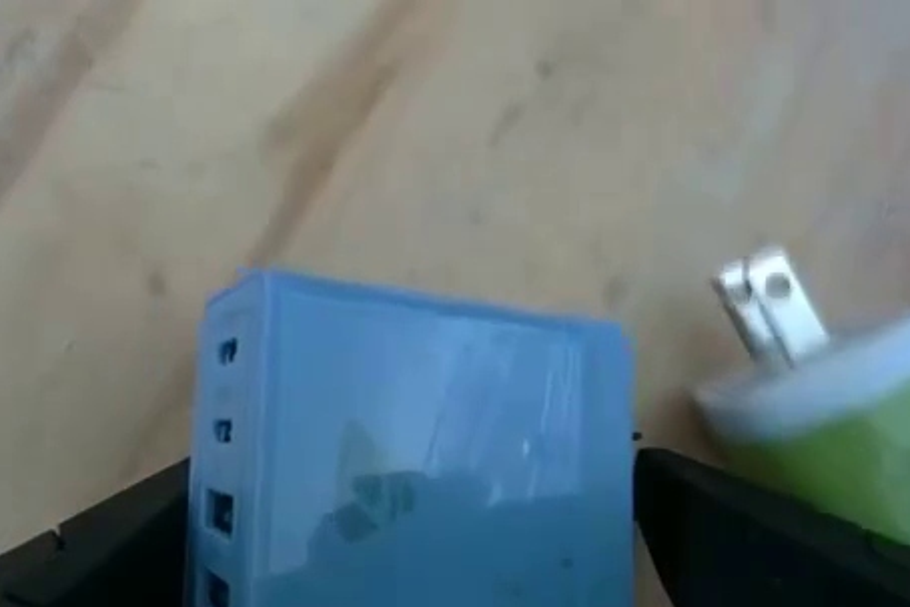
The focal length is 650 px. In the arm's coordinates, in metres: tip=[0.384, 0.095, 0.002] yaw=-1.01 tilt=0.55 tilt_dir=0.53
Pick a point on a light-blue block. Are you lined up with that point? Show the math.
Light-blue block: pixel (411, 537)
Where the gripper would land: (430, 475)
Error right in the image: about -0.006 m
Error up in the image: about -0.008 m
Image right, in the arm's axes = (cos(yaw), sin(yaw)) = (cos(-1.01), sin(-1.01)) = (0.532, -0.847)
Image up, in the arm's axes = (-sin(yaw), cos(yaw)) = (0.847, 0.532)
Move = error right * image right + error up * image up = -0.006 * (0.532, -0.847) + (-0.008) * (0.847, 0.532) = (-0.010, 0.001) m
Target = tip + move = (0.384, 0.095) + (-0.010, 0.001) = (0.374, 0.096) m
Length of the move = sqrt((-0.010)^2 + 0.001^2) = 0.010 m
Lined up (within 0.02 m)? 0.010 < 0.02, so yes
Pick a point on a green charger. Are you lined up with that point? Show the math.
Green charger: pixel (848, 427)
Where the gripper would land: (430, 475)
Error right in the image: about 0.052 m
Error up in the image: about 0.005 m
Image right, in the arm's axes = (cos(yaw), sin(yaw)) = (cos(-1.01), sin(-1.01)) = (0.532, -0.847)
Image up, in the arm's axes = (-sin(yaw), cos(yaw)) = (0.847, 0.532)
Move = error right * image right + error up * image up = 0.052 * (0.532, -0.847) + 0.005 * (0.847, 0.532) = (0.032, -0.041) m
Target = tip + move = (0.384, 0.095) + (0.032, -0.041) = (0.416, 0.054) m
Length of the move = sqrt(0.032^2 + (-0.041)^2) = 0.052 m
Lined up (within 0.02 m)? 0.052 >= 0.02, so no
